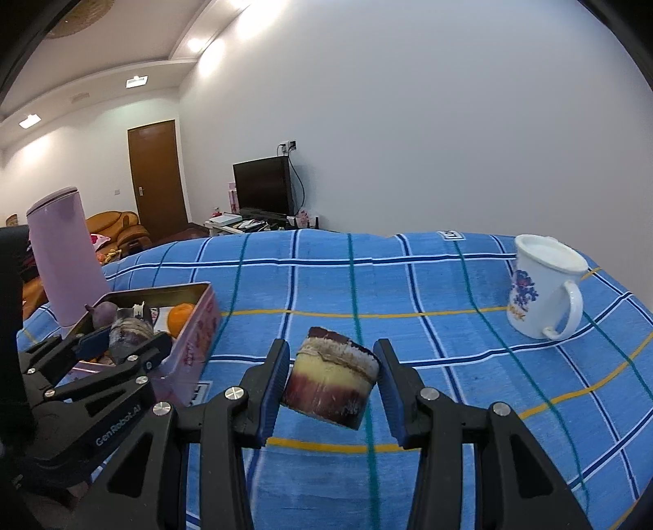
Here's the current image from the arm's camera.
(1) depth of the spot at (339,200)
(Unit: m) Number only.
Solution: 1.54
(2) Depth difference? the spot at (116,232) vs. the spot at (374,419). (Unit: m) Number only.
Solution: 2.28
(3) How far is the spot at (334,131) from where the picture was taken in m? Number only.
Solution: 1.34
(4) How far is the spot at (354,130) from where the picture was taken in m? Number only.
Solution: 1.25
